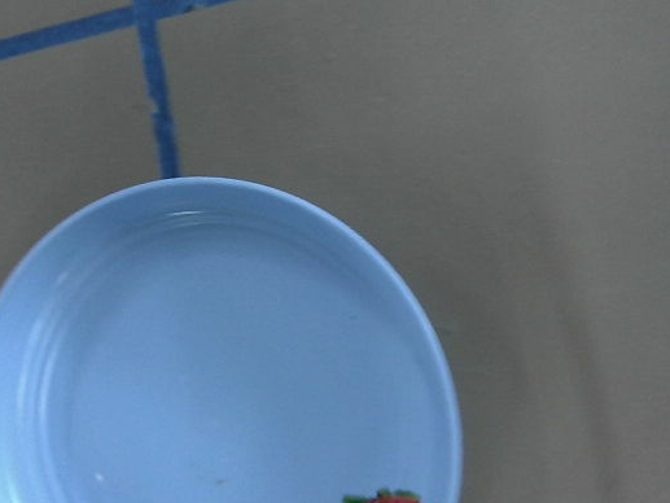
[request] From where this photo was taken, how far away is the spot at pixel column 616, row 136?
[reply] 239 mm
[request] Where along the depth axis is the spot at pixel column 428, row 333, counting from the camera?
[reply] 221 mm
[request] Work out how far the spot at pixel column 200, row 495 is from the spot at pixel column 209, row 14.
[reply] 210 mm
[request] Estimate the camera's range to the spot at pixel column 209, row 14.
[reply] 268 mm
[request] How far away from the viewer does the spot at pixel column 482, row 331 sit?
[reply] 241 mm
[request] Give me the direct distance from the spot at pixel column 428, row 333 to the spot at pixel column 611, row 285.
[reply] 78 mm
